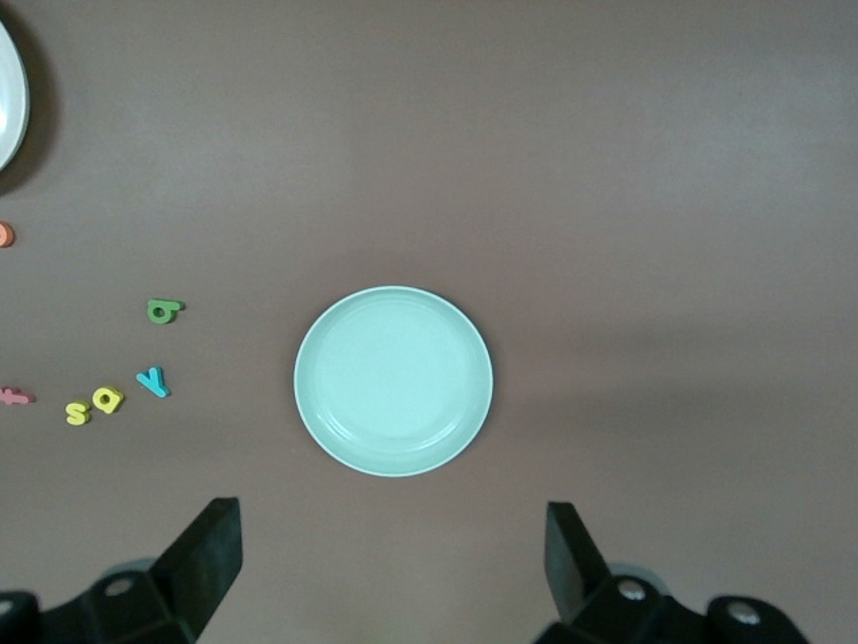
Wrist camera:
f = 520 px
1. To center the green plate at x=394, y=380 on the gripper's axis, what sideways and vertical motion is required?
Left: 2.5 cm, down: 4.2 cm
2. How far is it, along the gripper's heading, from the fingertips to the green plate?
37.3 cm
